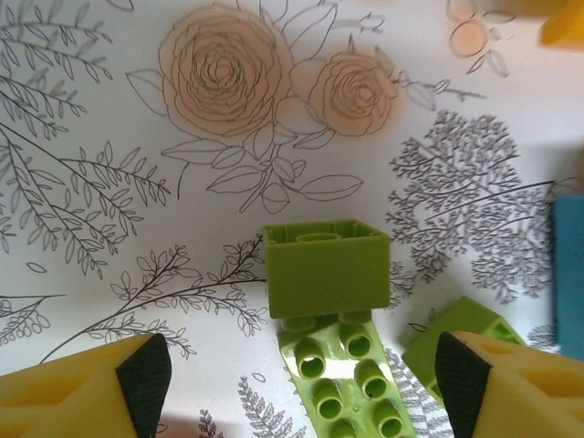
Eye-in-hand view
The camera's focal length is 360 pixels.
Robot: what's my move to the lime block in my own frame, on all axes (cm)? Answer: right by 0.5 cm; up by 2.2 cm; forward by 0.4 cm
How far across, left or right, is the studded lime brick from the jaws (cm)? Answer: right by 1.6 cm
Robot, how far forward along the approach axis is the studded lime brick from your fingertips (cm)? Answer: 1.2 cm
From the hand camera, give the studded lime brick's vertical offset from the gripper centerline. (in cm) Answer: down by 3.1 cm
